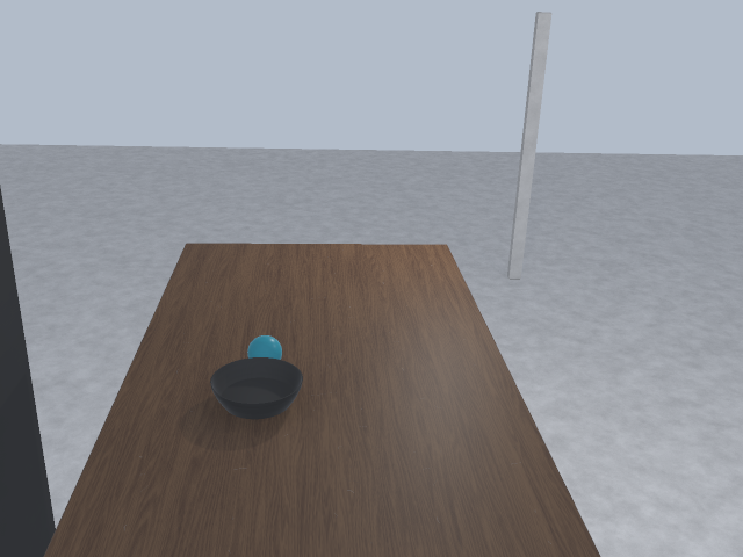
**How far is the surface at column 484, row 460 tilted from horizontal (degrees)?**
0°.

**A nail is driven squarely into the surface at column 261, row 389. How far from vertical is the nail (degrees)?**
0°.

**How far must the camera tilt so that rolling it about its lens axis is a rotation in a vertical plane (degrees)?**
22°.

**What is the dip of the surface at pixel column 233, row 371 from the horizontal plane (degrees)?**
67°.

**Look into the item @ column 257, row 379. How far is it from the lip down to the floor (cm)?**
2.4 centimetres.

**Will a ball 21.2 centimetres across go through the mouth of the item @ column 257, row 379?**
No.

